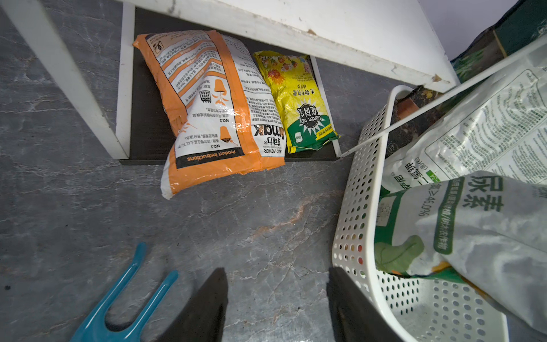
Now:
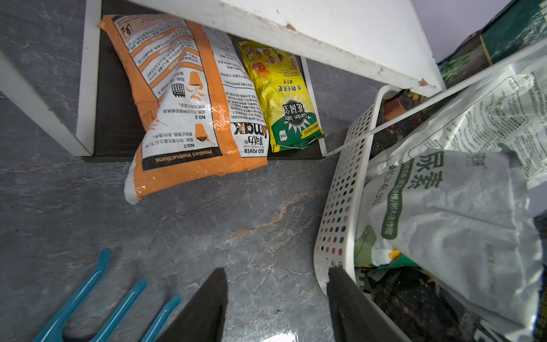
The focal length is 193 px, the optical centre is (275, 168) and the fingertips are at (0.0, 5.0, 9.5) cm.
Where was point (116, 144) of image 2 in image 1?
[148, 148]
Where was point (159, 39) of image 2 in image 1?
[186, 53]
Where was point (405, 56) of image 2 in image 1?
[418, 54]
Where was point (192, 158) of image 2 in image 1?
[218, 157]
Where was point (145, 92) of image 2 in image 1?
[174, 100]
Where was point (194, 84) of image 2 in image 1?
[219, 91]
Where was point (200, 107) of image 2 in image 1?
[224, 111]
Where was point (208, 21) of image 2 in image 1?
[241, 30]
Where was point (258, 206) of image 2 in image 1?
[276, 205]
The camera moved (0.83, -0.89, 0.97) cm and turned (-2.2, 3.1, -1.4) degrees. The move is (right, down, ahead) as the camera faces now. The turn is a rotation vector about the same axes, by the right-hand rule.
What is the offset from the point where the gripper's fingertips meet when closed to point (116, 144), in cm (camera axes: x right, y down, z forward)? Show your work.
Same point in image 1: (148, 148)
Lens distortion: small
Without the rotation = (148, 148) rotated by (2.2, -3.1, 1.4) degrees = (132, 136)
Disparity in x = 132 − 116 = 16 px
Pixels from centre = 132 − 275 = -143 px
Depth = (focal length × move right − pixels from centre × move ahead) ÷ disparity = (193 × 0.83 − (-143) × 0.97) ÷ 16 = (160.19 − (-138.71)) ÷ 16 = 298.9 ÷ 16 = 18.7 cm
Right of the camera = (x − centre x) × depth ÷ focal length = (116 − 275) × 18.7 ÷ 193 = -15.4 cm
Down from the camera = (y − centre y) × depth ÷ focal length = (144 − 168) × 18.7 ÷ 193 = -2.3 cm
Offset = (right, down, depth) − fingertips = (-15.4, -2.3, 18.7) − (0.0, 5.0, 9.5) = (-15.4, -7.3, 9.2) cm
Between the fingers? no
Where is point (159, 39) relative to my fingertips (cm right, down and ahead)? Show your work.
Same point in image 1: (186, 53)
Lens distortion: small
Without the rotation = (186, 53) rotated by (2.2, -3.1, 1.4) degrees = (174, 37)
Disparity in x = 174 − 159 = 15 px
Pixels from centre = 174 − 275 = -101 px
Depth = (focal length × move right − pixels from centre × move ahead) ÷ disparity = (193 × 0.83 − (-101) × 0.97) ÷ 15 = (160.19 − (-97.97)) ÷ 15 = 258.16 ÷ 15 = 17.2 cm
Right of the camera ≈ -10.4 cm
Down from the camera ≈ -10.8 cm
Offset = (right, down, depth) − fingertips = (-10.4, -10.8, 17.2) − (0.0, 5.0, 9.5) = (-10.4, -15.8, 7.7) cm
Between the fingers? no
